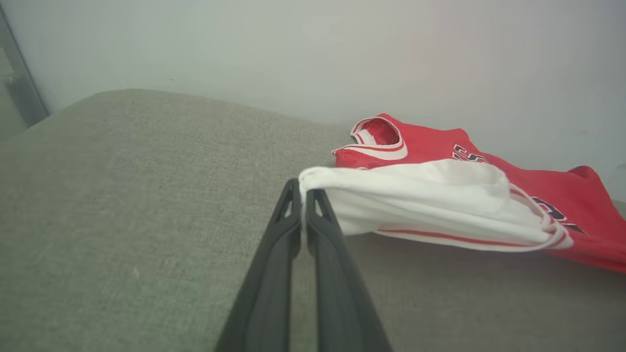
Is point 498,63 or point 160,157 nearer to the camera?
point 160,157

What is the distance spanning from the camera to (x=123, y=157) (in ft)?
0.736

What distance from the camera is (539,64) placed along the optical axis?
427 mm

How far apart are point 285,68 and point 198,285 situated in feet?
1.372

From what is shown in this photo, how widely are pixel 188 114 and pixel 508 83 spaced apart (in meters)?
0.573

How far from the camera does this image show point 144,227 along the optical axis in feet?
0.572

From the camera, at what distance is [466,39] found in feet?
1.353

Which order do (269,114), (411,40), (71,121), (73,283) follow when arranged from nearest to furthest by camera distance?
(73,283) < (71,121) < (269,114) < (411,40)

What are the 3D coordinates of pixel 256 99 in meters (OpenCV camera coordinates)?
(-0.119, -0.150, 0.515)

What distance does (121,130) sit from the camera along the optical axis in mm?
256

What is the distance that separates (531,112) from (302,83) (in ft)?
1.587

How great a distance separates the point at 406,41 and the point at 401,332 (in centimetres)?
44.3

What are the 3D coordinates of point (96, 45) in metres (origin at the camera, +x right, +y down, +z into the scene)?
(-0.442, -0.253, 0.469)

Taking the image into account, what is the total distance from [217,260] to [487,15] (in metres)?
0.533

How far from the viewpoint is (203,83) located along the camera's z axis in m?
0.504

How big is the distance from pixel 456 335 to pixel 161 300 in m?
0.198

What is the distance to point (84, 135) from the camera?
241 mm

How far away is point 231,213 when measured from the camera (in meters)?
0.199

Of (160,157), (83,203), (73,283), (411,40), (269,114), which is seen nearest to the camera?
(73,283)

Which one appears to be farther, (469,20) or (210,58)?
(210,58)

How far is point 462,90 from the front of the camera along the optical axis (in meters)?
0.468

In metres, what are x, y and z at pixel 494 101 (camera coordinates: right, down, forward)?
(0.374, -0.138, 0.478)

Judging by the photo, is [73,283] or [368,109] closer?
[73,283]
